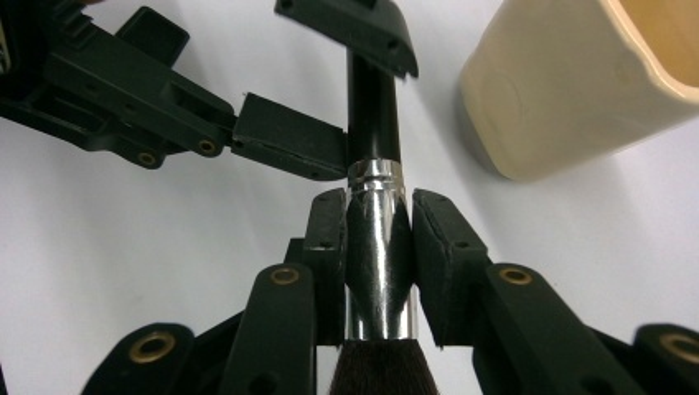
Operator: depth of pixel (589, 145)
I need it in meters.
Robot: 0.140 m
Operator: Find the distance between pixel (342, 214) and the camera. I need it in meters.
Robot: 0.083 m
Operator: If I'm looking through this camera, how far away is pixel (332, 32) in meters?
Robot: 0.076 m
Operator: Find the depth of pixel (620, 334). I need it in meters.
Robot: 0.196 m
